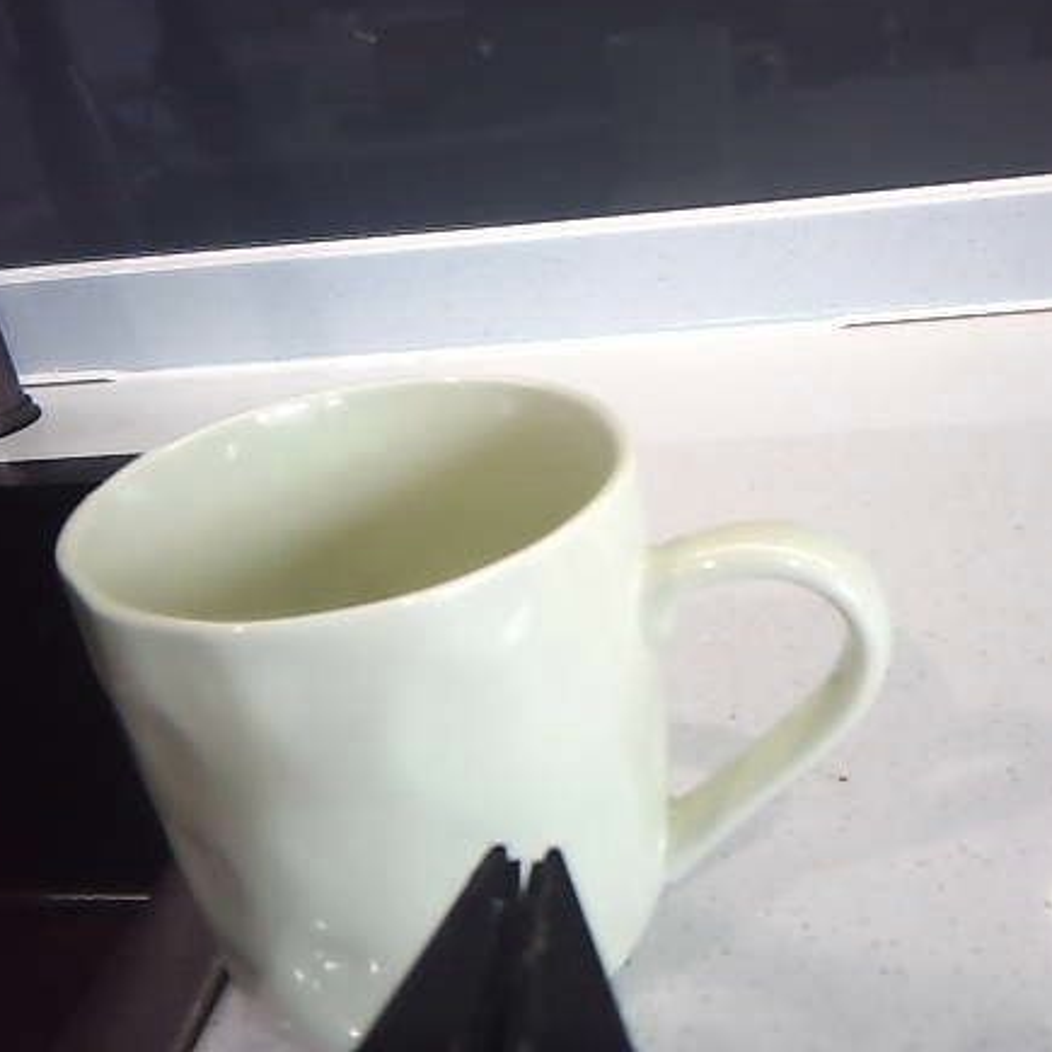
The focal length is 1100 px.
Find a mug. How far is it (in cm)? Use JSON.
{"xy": [310, 663], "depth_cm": 13.8}
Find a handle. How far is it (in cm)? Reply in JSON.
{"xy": [804, 557], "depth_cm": 16.7}
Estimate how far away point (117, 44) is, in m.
0.489
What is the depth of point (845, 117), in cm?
47.9
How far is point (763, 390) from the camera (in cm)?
43.9
